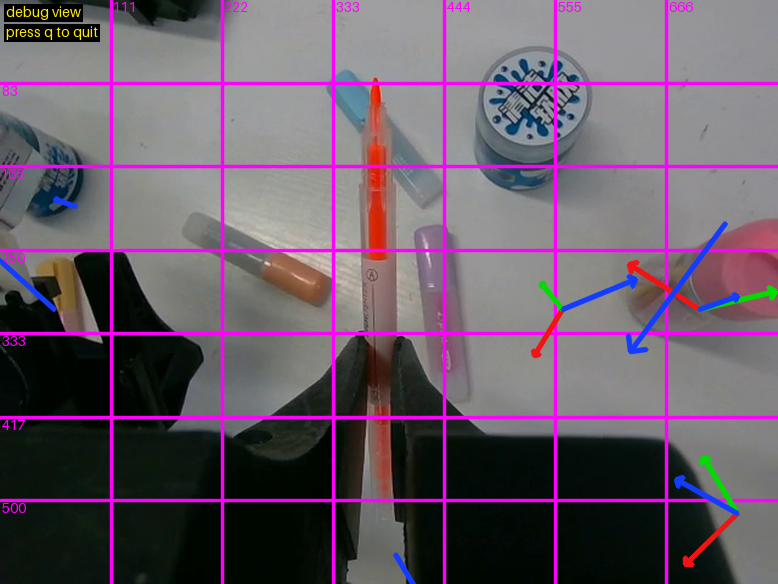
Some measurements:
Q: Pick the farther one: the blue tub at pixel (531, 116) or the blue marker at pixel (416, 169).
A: The blue marker.
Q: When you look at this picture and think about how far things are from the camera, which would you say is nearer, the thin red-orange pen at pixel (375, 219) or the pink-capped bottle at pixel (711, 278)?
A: The thin red-orange pen.
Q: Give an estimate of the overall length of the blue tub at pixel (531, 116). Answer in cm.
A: 9 centimetres.
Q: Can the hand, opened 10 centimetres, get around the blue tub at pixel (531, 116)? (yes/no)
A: Yes.
